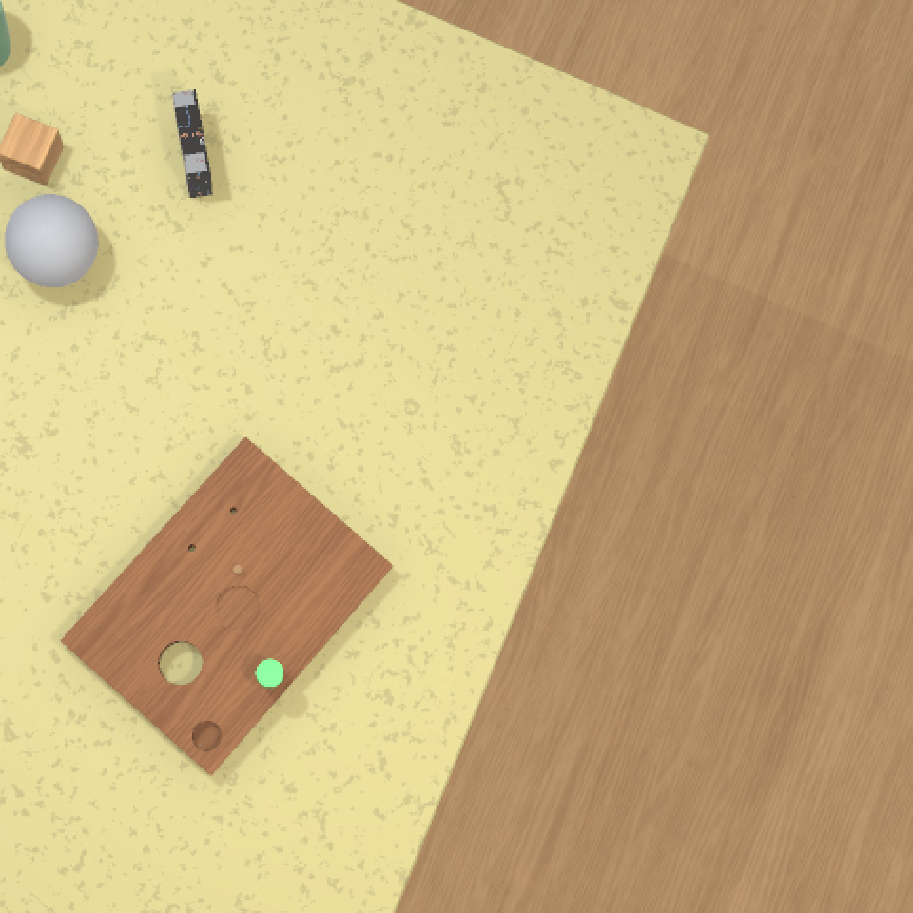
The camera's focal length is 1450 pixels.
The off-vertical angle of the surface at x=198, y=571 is 90°.
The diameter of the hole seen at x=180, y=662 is 3.4 centimeters.
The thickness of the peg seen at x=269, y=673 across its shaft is 2.1 centimeters.
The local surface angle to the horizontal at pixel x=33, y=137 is 0°.
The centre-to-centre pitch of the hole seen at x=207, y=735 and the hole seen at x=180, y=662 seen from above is 5.9 centimeters.
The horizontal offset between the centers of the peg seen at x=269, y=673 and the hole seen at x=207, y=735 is 6.6 centimeters.
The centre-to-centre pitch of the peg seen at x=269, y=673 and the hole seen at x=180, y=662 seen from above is 6.9 centimeters.
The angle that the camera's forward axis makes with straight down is 13°.
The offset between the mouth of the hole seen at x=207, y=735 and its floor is 1.2 centimeters.
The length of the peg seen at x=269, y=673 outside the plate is 3.1 centimeters.
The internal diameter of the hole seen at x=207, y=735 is 2.3 centimeters.
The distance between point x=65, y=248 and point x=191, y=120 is 14.9 centimeters.
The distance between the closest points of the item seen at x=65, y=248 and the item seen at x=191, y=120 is 8.2 centimeters.
